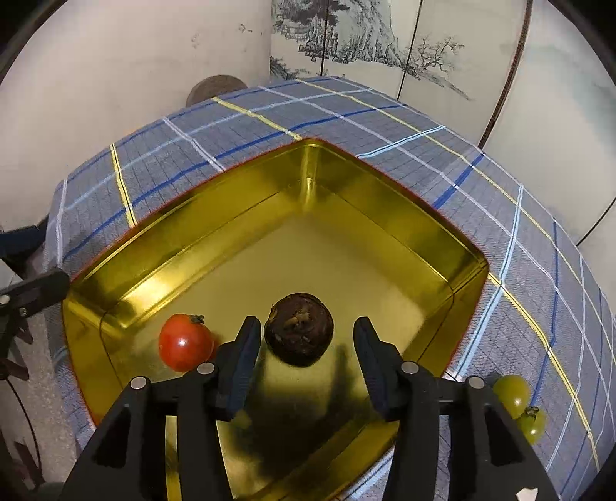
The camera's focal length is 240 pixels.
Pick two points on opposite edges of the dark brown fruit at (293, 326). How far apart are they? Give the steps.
Actual span ≈ 3.7 cm
Endpoints: (268, 316), (330, 342)
Span in the image = √((330 − 268)² + (342 − 316)²) = 67 px
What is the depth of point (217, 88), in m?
1.132
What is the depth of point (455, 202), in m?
0.231
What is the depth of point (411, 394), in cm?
6.1
